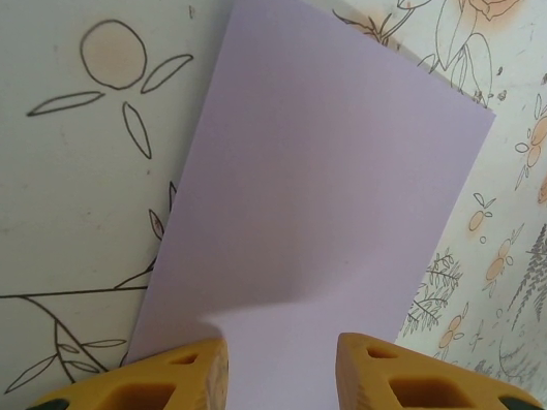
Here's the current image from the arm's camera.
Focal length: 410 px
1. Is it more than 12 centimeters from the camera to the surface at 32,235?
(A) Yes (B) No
B
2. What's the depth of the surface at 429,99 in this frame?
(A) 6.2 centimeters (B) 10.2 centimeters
B
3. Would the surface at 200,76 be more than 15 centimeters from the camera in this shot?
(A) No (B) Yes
A
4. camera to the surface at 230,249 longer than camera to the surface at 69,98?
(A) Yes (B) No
A
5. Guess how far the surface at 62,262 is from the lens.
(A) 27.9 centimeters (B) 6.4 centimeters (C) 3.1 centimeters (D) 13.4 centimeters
B
